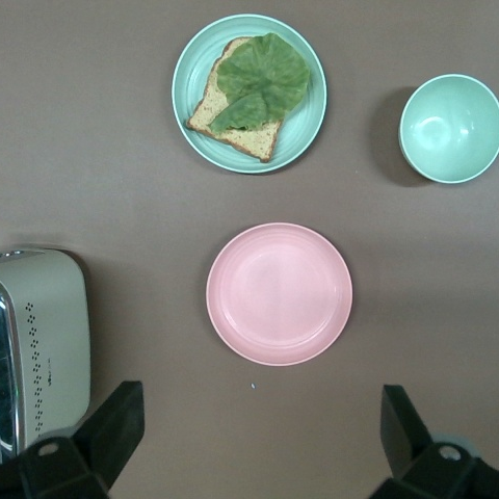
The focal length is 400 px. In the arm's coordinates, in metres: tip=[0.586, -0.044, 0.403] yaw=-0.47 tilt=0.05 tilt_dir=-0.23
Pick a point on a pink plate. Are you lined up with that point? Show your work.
Pink plate: pixel (280, 290)
Spot straight below the gripper: (268, 276)
Offset right in the picture ≈ 0.016 m
Offset up in the picture ≈ -0.020 m
Picture right, in the arm's axes = (cos(yaw), sin(yaw)) = (cos(-0.47), sin(-0.47)) = (0.892, -0.453)
Picture up, in the arm's axes = (-sin(yaw), cos(yaw)) = (0.453, 0.892)
Move = offset right × picture right + offset up × picture up = 0.016 × (0.892, -0.453) + (-0.020) × (0.453, 0.892) = (0.005, -0.025) m
Target = tip + move = (0.586, -0.044) + (0.005, -0.025) = (0.591, -0.069) m
Length of the move = √(0.005² + (-0.025)²) = 0.025 m
Lined up (within 0.02 m)? 0.025 ≥ 0.02, so no
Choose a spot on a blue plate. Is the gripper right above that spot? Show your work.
Blue plate: pixel (300, 127)
Spot straight below the gripper: (268, 276)
Offset right in the picture ≈ 0.047 m
Offset up in the picture ≈ 0.203 m
Picture right, in the arm's axes = (cos(yaw), sin(yaw)) = (cos(-0.47), sin(-0.47)) = (0.892, -0.453)
Picture up, in the arm's axes = (-sin(yaw), cos(yaw)) = (0.453, 0.892)
Move = offset right × picture right + offset up × picture up = 0.047 × (0.892, -0.453) + 0.203 × (0.453, 0.892) = (0.134, 0.160) m
Target = tip + move = (0.586, -0.044) + (0.134, 0.160) = (0.720, 0.116) m
Length of the move = √(0.134² + 0.160²) = 0.209 m
Lined up (within 0.02 m)? 0.209 ≥ 0.02, so no
